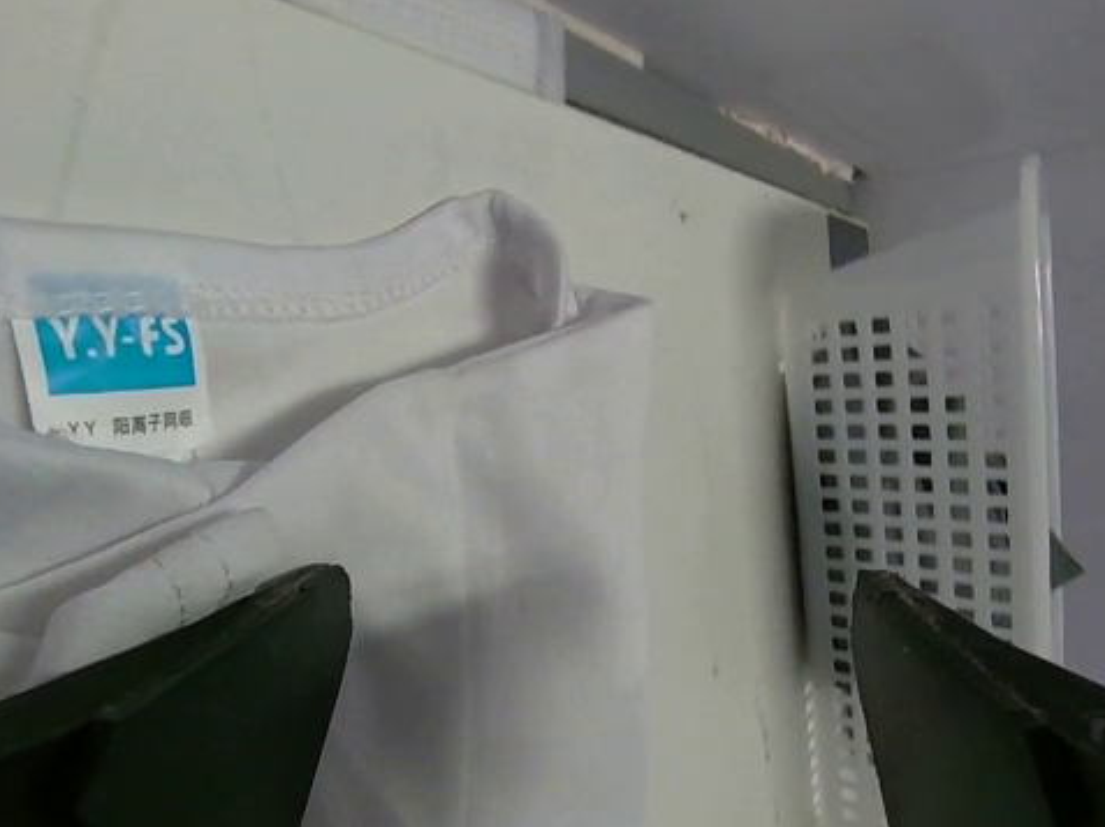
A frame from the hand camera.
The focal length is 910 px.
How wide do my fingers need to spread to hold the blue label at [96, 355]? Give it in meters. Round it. 0.01
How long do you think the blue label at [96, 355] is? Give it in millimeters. 20
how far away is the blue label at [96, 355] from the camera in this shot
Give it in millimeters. 117
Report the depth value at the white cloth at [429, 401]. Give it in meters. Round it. 0.16
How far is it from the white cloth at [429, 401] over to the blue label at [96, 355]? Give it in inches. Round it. 2
